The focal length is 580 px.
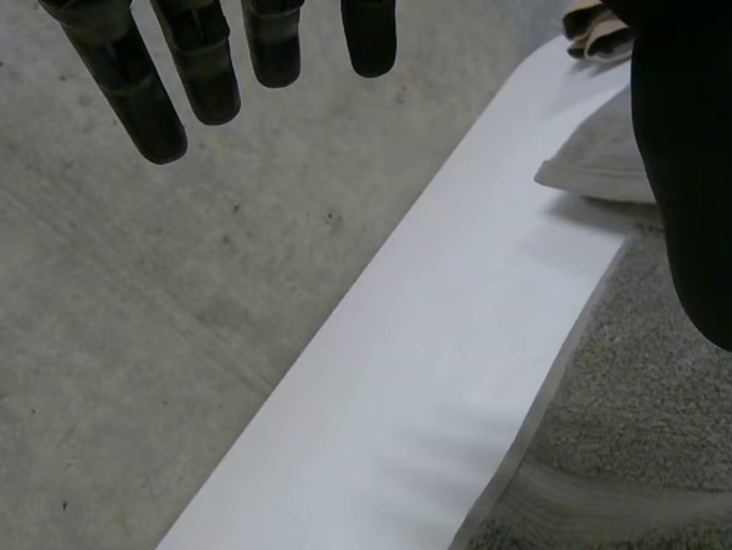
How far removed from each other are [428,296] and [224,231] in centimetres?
26.5

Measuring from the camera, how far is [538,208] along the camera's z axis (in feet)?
1.565

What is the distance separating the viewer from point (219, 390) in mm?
640

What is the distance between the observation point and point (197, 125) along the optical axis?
65.2 cm

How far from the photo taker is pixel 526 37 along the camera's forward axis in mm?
894

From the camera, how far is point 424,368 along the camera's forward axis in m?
0.430

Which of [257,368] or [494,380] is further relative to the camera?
[257,368]

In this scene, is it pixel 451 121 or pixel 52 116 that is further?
pixel 451 121

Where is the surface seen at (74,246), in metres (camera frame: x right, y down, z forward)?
(-0.291, -0.028, 0.586)

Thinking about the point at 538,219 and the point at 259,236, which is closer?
the point at 538,219

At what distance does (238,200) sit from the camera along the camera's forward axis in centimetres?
66.8

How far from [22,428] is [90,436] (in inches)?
2.33

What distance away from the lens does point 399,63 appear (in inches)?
30.76

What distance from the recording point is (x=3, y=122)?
567 millimetres

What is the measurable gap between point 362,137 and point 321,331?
257mm

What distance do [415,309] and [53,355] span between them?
355 mm

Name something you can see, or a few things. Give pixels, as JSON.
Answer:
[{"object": "towel", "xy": [679, 521]}]

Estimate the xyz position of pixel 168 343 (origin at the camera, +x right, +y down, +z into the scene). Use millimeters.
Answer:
(-210, 73, 619)
